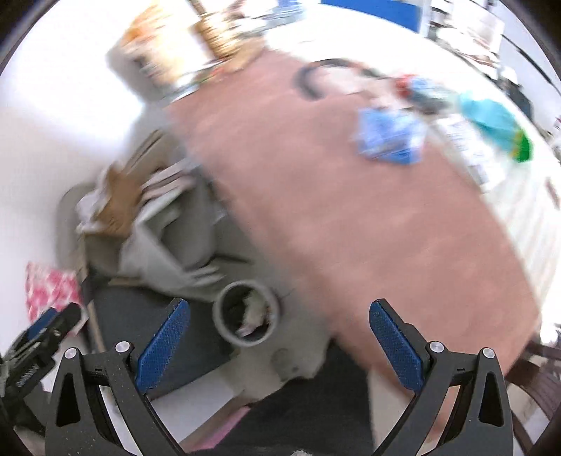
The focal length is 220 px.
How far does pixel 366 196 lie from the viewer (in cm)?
27.6

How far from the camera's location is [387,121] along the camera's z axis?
0.258 meters

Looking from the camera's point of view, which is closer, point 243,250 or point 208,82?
point 208,82

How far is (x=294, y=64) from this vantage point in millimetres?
366

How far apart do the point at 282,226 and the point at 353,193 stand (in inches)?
4.30

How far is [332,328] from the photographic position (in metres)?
0.268

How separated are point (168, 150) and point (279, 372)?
1086mm

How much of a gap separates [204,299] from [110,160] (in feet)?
2.490

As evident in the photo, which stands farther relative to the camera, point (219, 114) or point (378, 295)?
point (219, 114)

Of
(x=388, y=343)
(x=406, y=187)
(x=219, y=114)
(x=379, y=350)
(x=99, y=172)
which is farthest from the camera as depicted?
(x=99, y=172)

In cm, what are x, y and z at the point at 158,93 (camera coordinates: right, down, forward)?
(-43.4, -51.9, 56.2)

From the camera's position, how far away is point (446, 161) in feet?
0.823

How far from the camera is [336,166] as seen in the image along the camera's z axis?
29.6 cm

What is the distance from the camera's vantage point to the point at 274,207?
1.012 ft

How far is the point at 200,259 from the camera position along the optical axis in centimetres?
66.4

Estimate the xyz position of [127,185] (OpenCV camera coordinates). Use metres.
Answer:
(-0.503, -0.170, 0.578)

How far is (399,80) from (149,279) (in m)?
0.887
